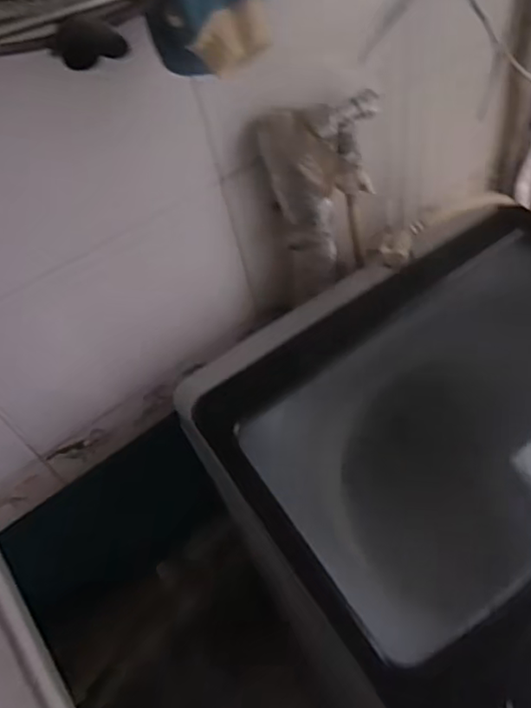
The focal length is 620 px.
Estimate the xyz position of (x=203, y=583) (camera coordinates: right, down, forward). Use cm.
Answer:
(-10.9, 47.0, 142.6)

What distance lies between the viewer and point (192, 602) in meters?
1.419

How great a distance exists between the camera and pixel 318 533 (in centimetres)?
71.0

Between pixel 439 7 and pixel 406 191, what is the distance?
29.7 cm

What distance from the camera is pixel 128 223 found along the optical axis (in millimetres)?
817

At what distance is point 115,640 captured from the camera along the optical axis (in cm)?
116.9

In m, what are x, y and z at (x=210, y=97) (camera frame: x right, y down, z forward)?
(-0.055, -0.279, 0.657)

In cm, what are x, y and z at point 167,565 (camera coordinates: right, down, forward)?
(-15.3, 35.7, 119.1)

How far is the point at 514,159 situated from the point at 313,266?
495 mm

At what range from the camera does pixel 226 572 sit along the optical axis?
1.431 metres

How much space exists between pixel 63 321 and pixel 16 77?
0.287m

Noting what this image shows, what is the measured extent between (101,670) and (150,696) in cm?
26.6

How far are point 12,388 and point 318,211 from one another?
0.416 m

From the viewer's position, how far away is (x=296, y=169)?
2.327 ft

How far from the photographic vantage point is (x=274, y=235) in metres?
0.835

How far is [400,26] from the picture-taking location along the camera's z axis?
70.3 centimetres

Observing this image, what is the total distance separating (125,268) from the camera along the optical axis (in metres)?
0.838
